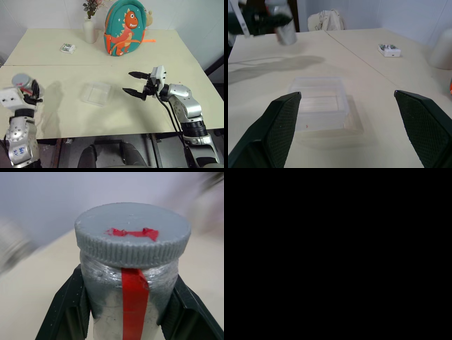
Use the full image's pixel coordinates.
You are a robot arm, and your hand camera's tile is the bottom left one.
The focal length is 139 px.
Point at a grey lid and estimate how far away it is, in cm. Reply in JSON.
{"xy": [131, 217], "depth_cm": 6.5}
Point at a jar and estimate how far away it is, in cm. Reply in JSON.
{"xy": [105, 312], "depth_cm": 6.3}
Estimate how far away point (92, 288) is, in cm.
6.1
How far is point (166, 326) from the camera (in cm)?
6.7
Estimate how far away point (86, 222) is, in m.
0.061
